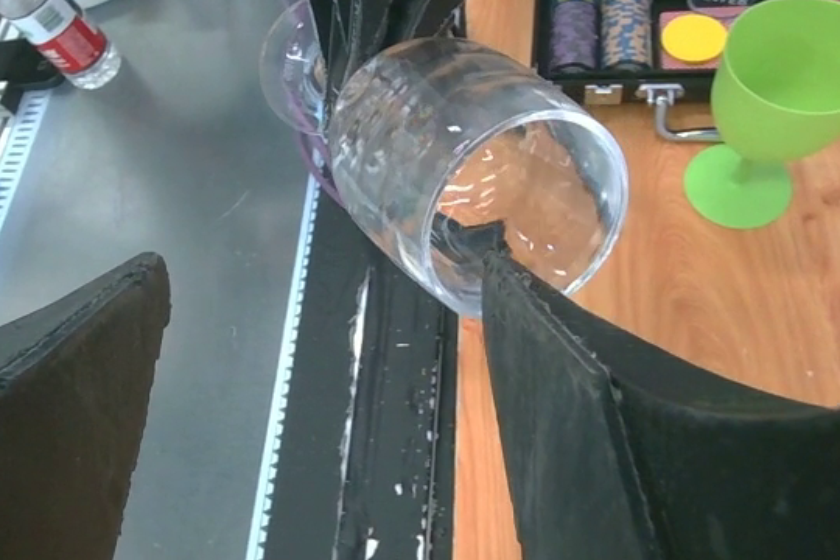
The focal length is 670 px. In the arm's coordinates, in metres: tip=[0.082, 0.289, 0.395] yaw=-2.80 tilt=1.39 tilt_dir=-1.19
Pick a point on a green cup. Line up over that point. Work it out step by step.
Green cup: pixel (803, 78)
Spot straight below the gripper: (465, 468)
Error right in the image ≈ 0.241 m
Error up in the image ≈ 0.207 m
Image right, in the arm's axes = (cos(yaw), sin(yaw)) = (cos(-2.80), sin(-2.80)) = (-0.942, -0.335)
Image up, in the arm's axes = (-sin(yaw), cos(yaw)) = (0.335, -0.942)
Move = error right × image right + error up × image up = 0.241 × (-0.942, -0.335) + 0.207 × (0.335, -0.942) = (-0.158, -0.276) m
Goal = tip + move = (0.082, 0.289) + (-0.158, -0.276) = (-0.076, 0.013) m
Distance to move = √((-0.158)² + (-0.276)²) = 0.318 m
Lined up before moving (within 0.02 m)? 0.318 ≥ 0.02, so no
